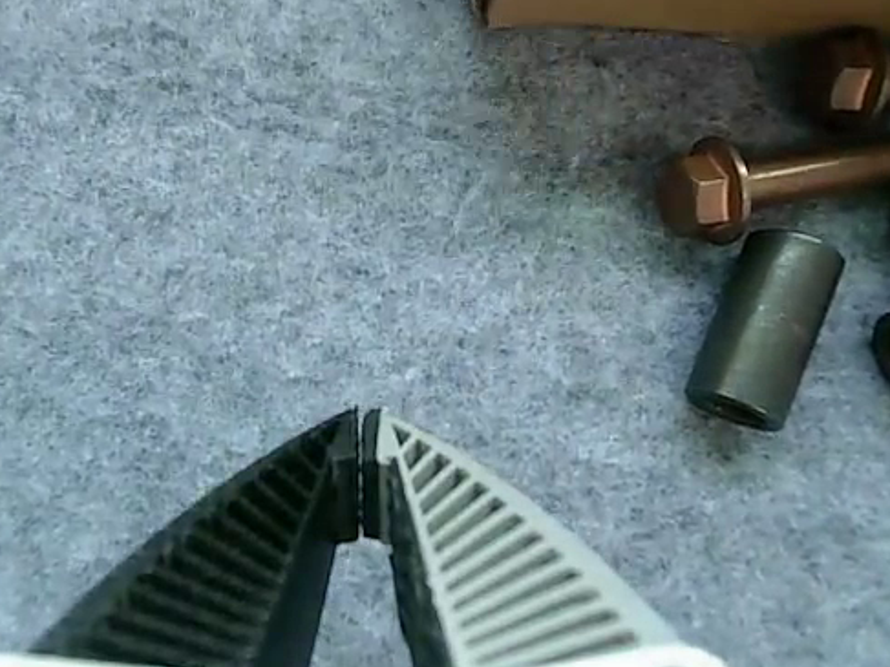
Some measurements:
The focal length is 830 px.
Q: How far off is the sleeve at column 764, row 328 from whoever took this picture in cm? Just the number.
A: 14.0
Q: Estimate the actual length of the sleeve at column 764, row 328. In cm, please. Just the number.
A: 3.4
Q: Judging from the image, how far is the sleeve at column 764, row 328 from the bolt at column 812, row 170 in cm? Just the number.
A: 3.2
